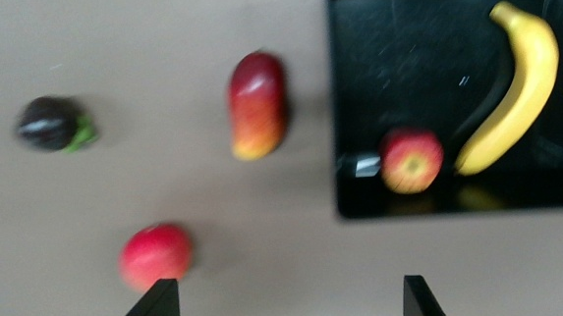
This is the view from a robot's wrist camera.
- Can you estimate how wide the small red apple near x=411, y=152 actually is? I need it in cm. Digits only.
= 6.6
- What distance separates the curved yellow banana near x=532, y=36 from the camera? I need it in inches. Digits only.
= 15.5
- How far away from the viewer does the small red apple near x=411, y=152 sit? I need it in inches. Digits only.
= 15.9
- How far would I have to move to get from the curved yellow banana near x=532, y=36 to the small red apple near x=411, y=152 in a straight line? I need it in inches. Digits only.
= 6.9
